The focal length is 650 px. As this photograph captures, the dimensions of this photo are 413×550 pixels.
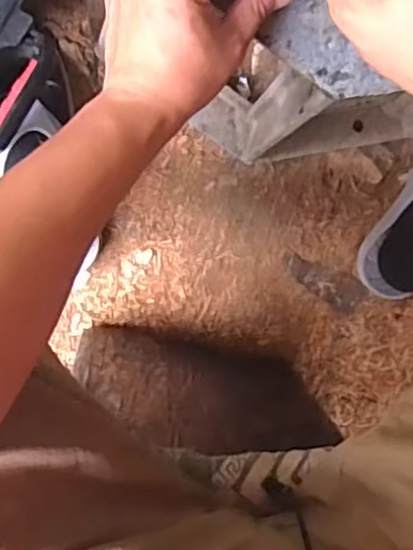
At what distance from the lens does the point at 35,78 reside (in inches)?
25.44

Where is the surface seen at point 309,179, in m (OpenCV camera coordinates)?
(0.125, -0.116, 0.783)

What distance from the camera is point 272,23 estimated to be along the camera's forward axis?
395mm

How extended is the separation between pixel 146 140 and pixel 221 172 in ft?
1.45

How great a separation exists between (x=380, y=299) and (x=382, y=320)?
0.03 metres

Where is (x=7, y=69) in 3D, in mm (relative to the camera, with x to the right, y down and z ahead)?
(-221, -229, 712)

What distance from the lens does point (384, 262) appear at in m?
0.77

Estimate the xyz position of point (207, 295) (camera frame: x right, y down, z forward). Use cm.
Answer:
(0.1, 2.4, 81.0)

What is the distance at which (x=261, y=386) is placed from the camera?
83.8 cm

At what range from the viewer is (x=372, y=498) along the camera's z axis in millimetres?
430

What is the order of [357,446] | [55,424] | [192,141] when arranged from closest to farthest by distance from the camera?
1. [55,424]
2. [357,446]
3. [192,141]

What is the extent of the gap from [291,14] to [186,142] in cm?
39.5

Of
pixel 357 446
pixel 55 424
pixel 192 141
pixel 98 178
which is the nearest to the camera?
pixel 98 178

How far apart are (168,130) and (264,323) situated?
1.625 feet

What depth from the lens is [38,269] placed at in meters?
0.30

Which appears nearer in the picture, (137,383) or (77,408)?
(77,408)

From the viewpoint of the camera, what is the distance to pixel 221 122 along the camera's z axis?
28.89 inches

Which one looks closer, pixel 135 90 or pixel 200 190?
pixel 135 90

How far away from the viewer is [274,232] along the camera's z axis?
796mm

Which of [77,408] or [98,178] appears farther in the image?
[77,408]

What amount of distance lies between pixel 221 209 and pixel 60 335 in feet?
0.81

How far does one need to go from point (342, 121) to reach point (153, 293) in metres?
0.31

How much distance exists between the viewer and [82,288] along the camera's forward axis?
793mm
